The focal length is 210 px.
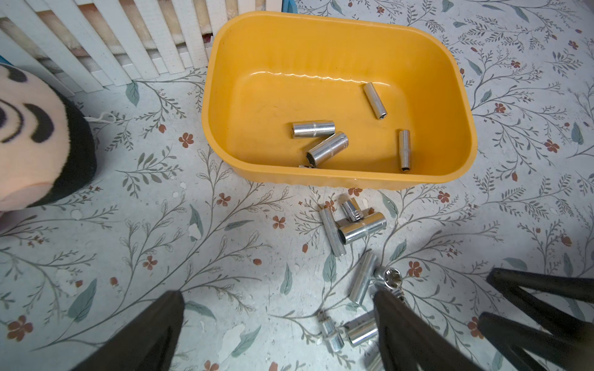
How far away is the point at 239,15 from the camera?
206mm

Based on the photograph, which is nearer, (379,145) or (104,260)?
(104,260)

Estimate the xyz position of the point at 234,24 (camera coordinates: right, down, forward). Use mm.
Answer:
(-49, -147, 205)

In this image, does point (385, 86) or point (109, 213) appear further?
point (385, 86)

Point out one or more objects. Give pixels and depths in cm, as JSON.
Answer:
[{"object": "yellow box", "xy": [337, 22], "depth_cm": 21.6}]

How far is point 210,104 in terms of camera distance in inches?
7.23

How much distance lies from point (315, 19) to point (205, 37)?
129 millimetres

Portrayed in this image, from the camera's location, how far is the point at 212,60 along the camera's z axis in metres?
0.192

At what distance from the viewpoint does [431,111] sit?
0.237 meters

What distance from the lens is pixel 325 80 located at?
0.875ft

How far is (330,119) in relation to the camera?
0.818ft

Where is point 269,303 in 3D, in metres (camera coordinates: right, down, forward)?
(-0.014, 0.105, 0.195)

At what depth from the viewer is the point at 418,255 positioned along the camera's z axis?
217 mm

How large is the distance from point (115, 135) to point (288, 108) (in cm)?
19.5

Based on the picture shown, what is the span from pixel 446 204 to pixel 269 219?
0.658 feet

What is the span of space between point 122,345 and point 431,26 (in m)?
0.461

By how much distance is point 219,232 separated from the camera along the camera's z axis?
0.210m

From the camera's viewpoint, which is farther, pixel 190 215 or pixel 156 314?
pixel 190 215
